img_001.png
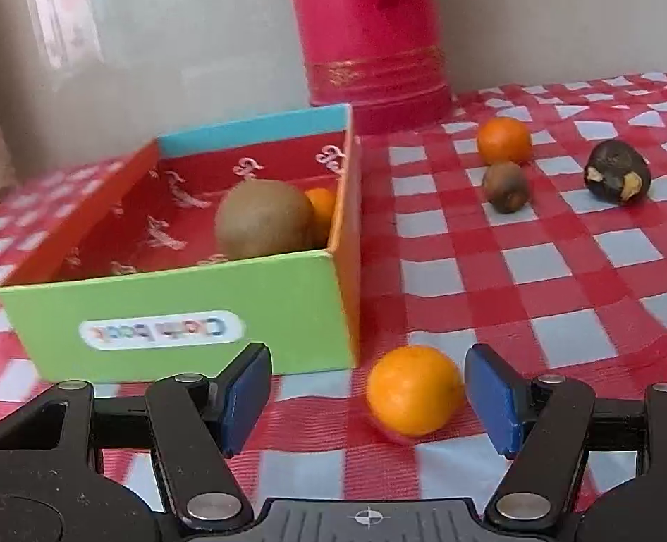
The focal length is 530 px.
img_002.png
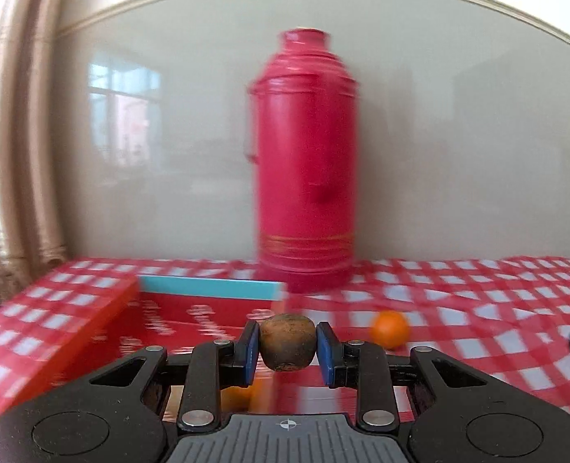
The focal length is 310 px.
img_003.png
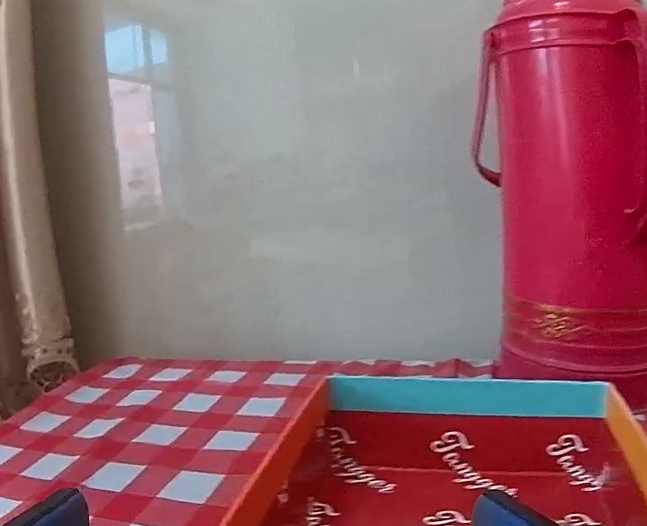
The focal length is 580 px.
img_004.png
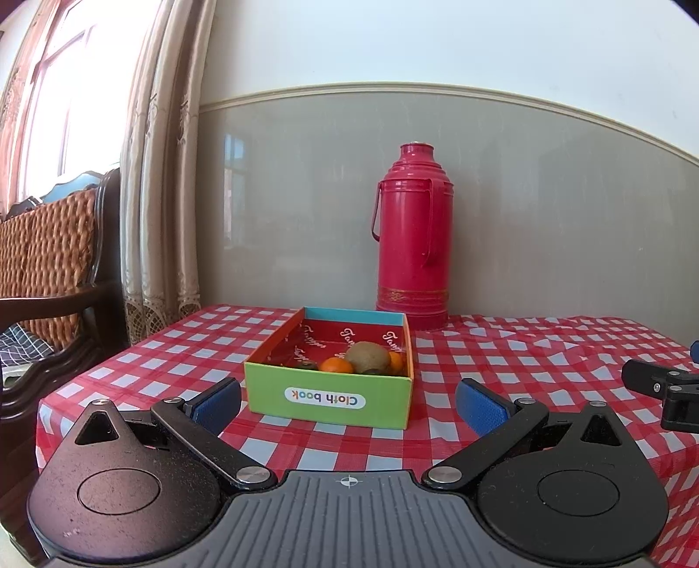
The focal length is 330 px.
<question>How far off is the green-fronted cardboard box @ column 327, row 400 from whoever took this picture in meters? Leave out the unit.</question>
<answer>0.30</answer>
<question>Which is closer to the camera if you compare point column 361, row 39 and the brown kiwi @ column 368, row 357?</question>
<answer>brown kiwi @ column 368, row 357</answer>
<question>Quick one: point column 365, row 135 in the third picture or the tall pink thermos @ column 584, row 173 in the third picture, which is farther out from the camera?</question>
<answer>point column 365, row 135 in the third picture</answer>
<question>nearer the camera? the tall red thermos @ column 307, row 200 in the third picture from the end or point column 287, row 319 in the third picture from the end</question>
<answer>point column 287, row 319 in the third picture from the end</answer>
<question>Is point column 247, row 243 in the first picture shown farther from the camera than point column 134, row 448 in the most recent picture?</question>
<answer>yes</answer>
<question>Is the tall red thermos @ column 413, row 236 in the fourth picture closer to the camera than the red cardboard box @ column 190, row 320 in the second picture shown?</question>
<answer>no</answer>
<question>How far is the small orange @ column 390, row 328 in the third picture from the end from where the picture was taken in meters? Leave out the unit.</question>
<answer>0.27</answer>
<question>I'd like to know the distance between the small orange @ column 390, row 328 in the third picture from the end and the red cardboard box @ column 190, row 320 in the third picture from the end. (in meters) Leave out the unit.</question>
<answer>0.21</answer>
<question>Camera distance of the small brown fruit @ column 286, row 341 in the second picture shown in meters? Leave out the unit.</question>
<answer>0.12</answer>
